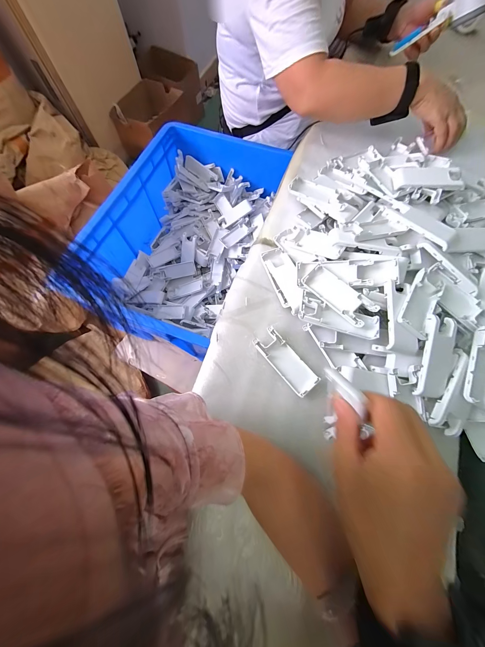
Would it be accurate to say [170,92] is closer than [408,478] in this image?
No

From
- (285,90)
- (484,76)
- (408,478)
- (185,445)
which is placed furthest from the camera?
(484,76)

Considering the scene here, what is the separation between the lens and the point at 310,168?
474 mm

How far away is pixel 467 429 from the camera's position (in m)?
0.306

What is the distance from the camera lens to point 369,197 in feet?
1.335

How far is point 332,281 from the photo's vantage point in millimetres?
341

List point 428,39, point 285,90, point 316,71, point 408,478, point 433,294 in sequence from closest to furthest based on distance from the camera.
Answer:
point 408,478 → point 433,294 → point 316,71 → point 285,90 → point 428,39

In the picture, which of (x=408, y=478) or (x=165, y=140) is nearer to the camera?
(x=408, y=478)

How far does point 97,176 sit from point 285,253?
54.76 inches

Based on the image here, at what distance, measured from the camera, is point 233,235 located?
0.638 metres

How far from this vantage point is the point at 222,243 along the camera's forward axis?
63.4cm

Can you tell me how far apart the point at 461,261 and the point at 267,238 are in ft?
0.995

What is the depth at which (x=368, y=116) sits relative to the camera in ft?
1.505

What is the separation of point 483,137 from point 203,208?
0.656m

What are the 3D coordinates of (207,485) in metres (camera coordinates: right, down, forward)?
(-0.029, 0.136, 0.195)

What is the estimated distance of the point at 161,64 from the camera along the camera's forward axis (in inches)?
53.85

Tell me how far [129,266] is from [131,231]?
0.286 feet

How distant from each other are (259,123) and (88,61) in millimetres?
1326

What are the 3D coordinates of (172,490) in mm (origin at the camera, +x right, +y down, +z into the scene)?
(-52, 124, 174)

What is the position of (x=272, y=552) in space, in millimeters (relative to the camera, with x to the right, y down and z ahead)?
(35, 267, 272)

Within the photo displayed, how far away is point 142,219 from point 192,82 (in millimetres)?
1409

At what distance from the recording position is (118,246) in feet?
1.892

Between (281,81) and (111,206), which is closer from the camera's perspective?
(281,81)
